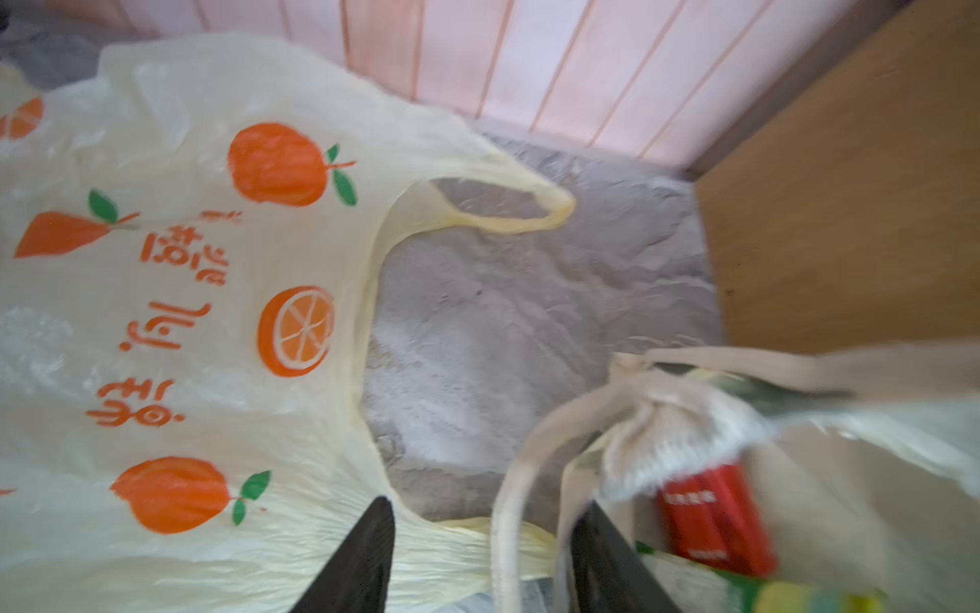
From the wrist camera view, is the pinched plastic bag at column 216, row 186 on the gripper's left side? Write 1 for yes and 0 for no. 1
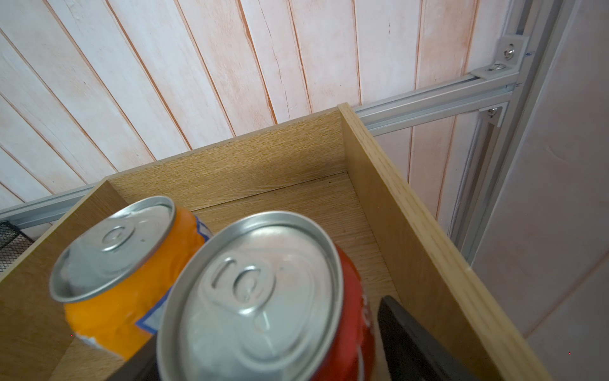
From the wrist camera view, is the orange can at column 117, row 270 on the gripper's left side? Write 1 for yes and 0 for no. 1
